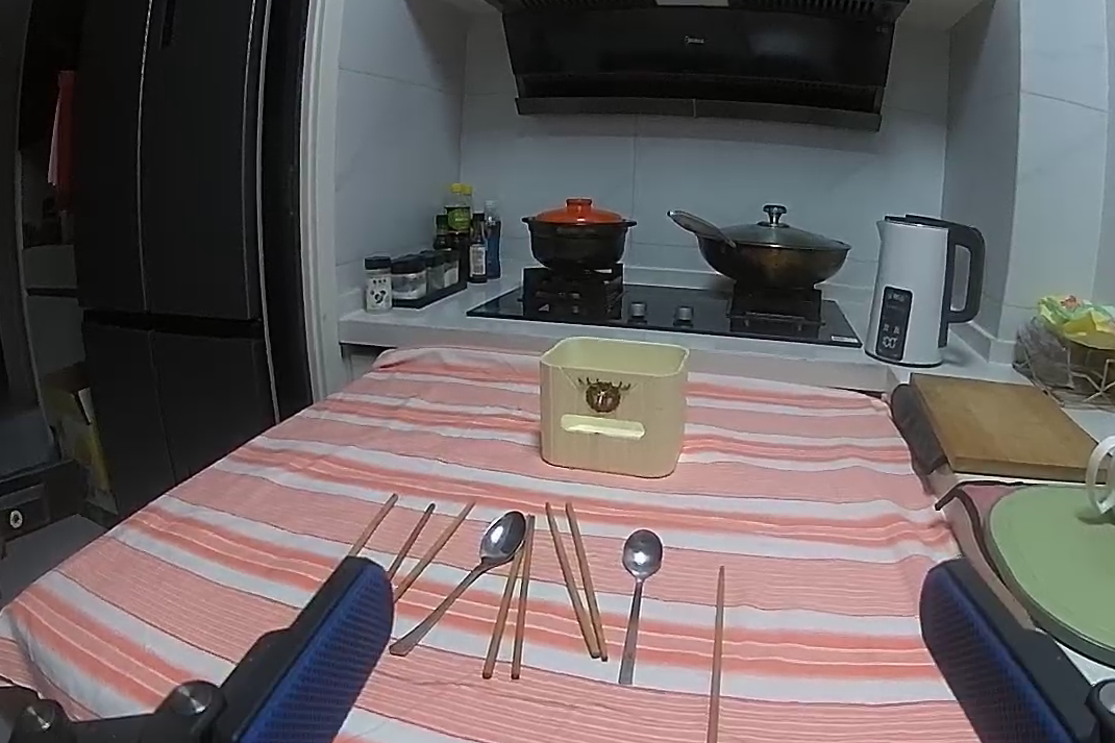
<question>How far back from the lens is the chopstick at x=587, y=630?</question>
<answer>46.7 cm</answer>
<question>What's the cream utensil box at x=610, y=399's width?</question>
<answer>16.4 cm</answer>
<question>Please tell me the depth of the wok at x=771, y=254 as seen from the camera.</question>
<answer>117.6 cm</answer>
